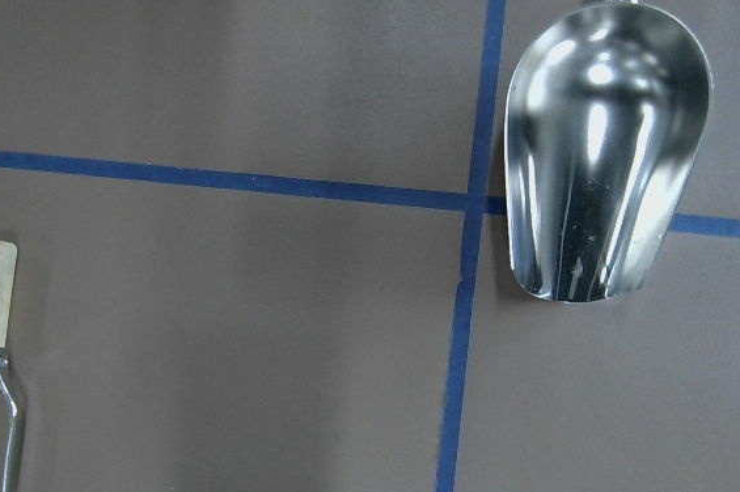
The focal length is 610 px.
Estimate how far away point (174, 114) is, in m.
0.352
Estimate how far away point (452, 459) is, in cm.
33.2
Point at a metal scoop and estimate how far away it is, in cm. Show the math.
Location: (603, 147)
Edge pixels: (504, 140), (698, 140)
Size in the image = 698 - 504 = 194 px
Actual size ≈ 9.2 cm
Depth = focal length × actual size / size in the image = 610 × 9.2 / 194 = 28.9 cm
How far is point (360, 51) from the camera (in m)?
0.344
